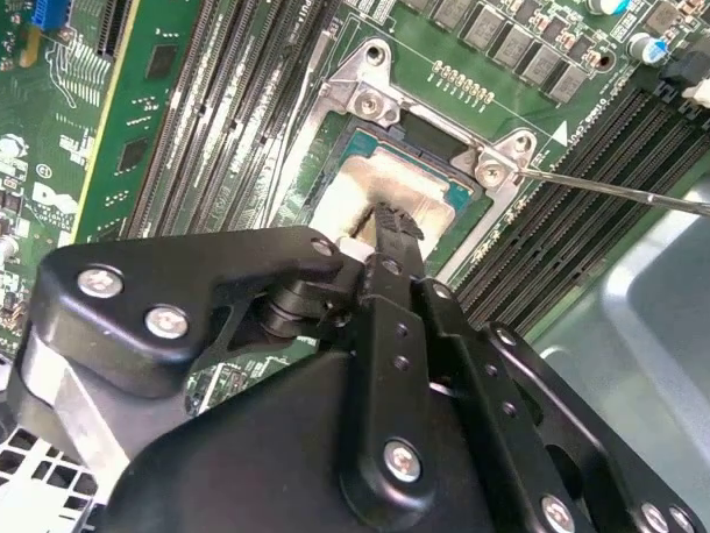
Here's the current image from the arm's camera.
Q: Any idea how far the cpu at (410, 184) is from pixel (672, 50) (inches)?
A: I'd say 3.4 in.
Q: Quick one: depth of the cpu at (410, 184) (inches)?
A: Depth: 6.0 in.
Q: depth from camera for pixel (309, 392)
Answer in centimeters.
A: Maybe 7.4 cm.
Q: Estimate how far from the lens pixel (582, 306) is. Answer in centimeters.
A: Its depth is about 18.5 cm.
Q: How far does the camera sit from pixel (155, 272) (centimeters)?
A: Roughly 7.6 cm.
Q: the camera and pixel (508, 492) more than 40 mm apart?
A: yes
